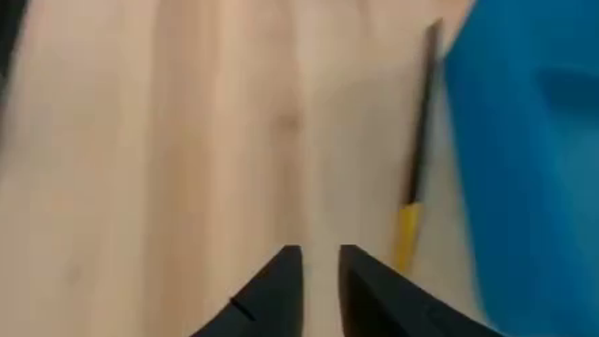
The depth of point (321, 118) is 23cm.
The estimated depth of point (107, 6) from the camera is 23cm.
The camera is separated from point (359, 44) by 26cm.
Judging by eye, point (60, 22) is 22cm from the camera.
